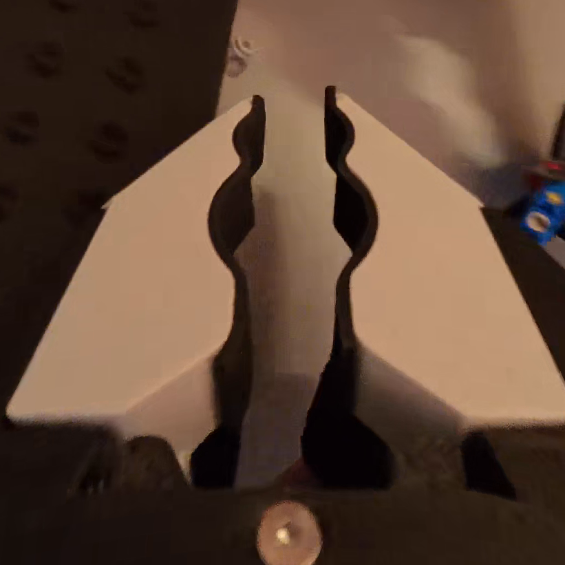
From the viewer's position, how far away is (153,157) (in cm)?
15.7

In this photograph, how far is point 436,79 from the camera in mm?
192

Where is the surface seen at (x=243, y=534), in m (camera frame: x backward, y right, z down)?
(-0.056, -0.003, 0.021)

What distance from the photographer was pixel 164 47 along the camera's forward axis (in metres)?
0.16

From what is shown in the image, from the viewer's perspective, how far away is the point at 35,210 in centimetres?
15.0

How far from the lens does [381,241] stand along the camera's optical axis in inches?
3.45

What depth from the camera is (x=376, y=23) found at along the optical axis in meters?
0.19

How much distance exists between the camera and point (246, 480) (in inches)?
6.75

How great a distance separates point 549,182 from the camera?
6.23 inches

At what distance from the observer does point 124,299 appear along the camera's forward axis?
0.264 feet

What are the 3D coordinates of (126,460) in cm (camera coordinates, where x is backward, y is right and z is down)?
(-6.5, -1.6, 1.7)
